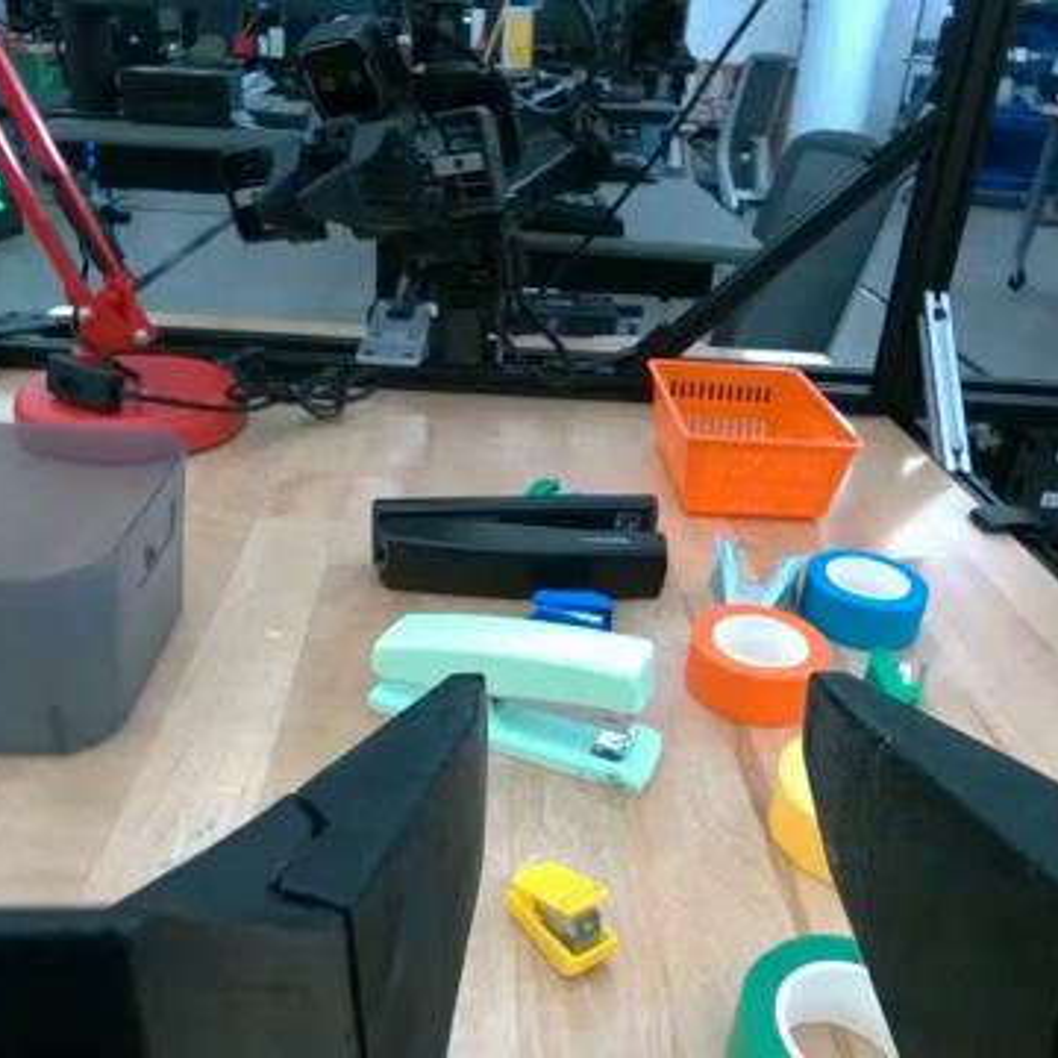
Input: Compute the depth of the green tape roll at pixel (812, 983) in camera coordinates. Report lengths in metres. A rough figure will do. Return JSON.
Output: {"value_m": 0.28}
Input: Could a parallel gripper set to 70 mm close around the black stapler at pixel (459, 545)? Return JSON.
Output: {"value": true}
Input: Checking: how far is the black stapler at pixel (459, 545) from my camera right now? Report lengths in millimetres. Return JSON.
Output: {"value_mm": 478}
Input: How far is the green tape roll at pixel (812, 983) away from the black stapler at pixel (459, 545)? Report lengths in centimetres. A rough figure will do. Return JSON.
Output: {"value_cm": 27}
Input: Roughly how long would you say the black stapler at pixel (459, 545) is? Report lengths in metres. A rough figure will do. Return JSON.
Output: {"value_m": 0.15}
